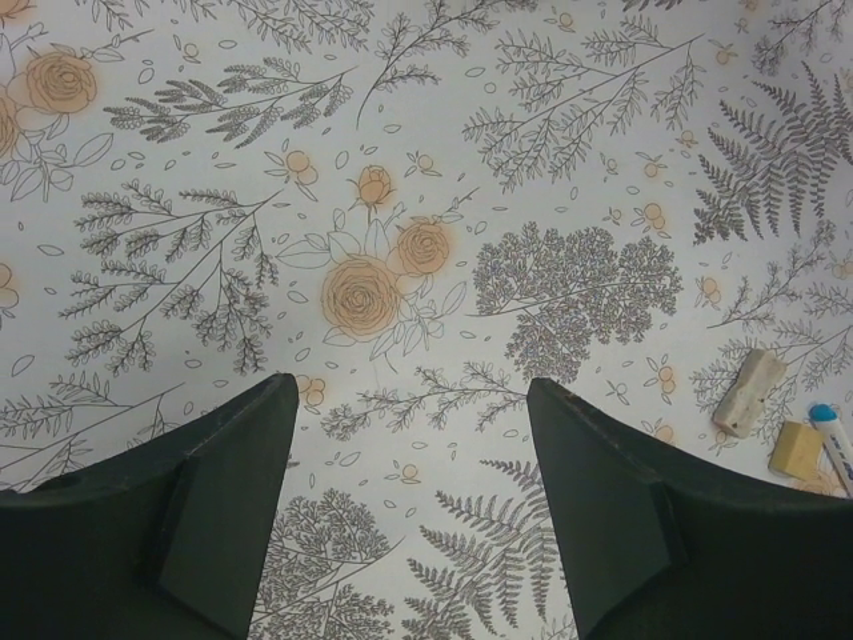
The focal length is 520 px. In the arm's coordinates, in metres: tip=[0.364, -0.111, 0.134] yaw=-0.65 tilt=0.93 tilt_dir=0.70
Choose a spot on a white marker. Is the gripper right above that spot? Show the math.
White marker: pixel (824, 419)
Where the gripper would land: (349, 364)
Offset right in the image: about 0.304 m
Offset up in the image: about -0.036 m
Image right, in the arm's axes = (cos(yaw), sin(yaw)) = (cos(-0.65), sin(-0.65)) = (0.796, -0.605)
Image up, in the arm's axes = (-sin(yaw), cos(yaw)) = (0.605, 0.796)
Move = offset right * image right + offset up * image up = 0.304 * (0.796, -0.605) + (-0.036) * (0.605, 0.796) = (0.220, -0.213) m
New position = tip + move = (0.364, -0.111) + (0.220, -0.213) = (0.584, -0.324) m
Length of the move = sqrt(0.220^2 + (-0.213)^2) = 0.306 m
Lined up (within 0.02 m)? 0.306 >= 0.02, so no
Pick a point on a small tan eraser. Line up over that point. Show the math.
Small tan eraser: pixel (797, 446)
Where the gripper would land: (349, 364)
Offset right in the image: about 0.276 m
Offset up in the image: about -0.051 m
Image right, in the arm's axes = (cos(yaw), sin(yaw)) = (cos(-0.65), sin(-0.65)) = (0.796, -0.605)
Image up, in the arm's axes = (-sin(yaw), cos(yaw)) = (0.605, 0.796)
Move = offset right * image right + offset up * image up = 0.276 * (0.796, -0.605) + (-0.051) * (0.605, 0.796) = (0.189, -0.208) m
New position = tip + move = (0.364, -0.111) + (0.189, -0.208) = (0.553, -0.319) m
Length of the move = sqrt(0.189^2 + (-0.208)^2) = 0.281 m
Lined up already (within 0.02 m)? 0.281 >= 0.02, so no
